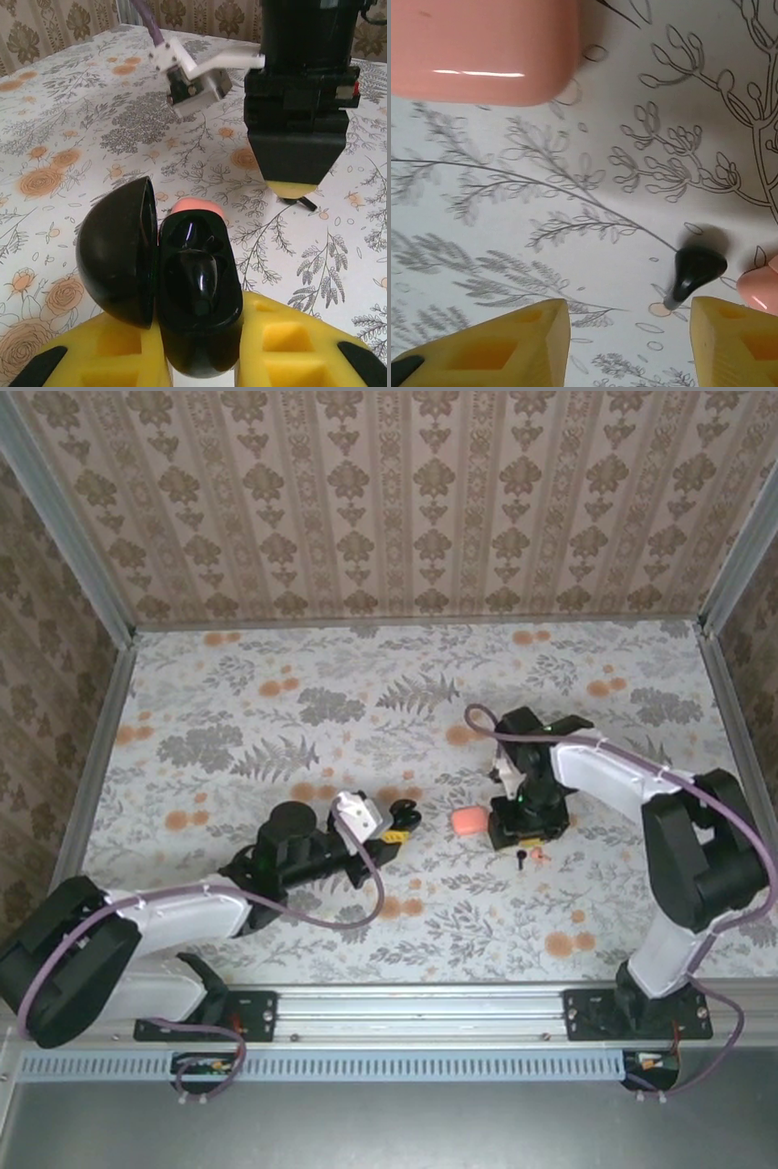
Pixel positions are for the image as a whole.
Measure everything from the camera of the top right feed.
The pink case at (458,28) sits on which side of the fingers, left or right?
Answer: left
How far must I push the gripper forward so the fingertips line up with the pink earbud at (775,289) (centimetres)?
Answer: 1.7 centimetres
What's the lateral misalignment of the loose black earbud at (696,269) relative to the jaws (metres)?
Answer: right: 0.021 metres
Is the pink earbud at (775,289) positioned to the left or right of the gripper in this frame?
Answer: right
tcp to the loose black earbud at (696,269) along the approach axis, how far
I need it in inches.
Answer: 0.8 inches
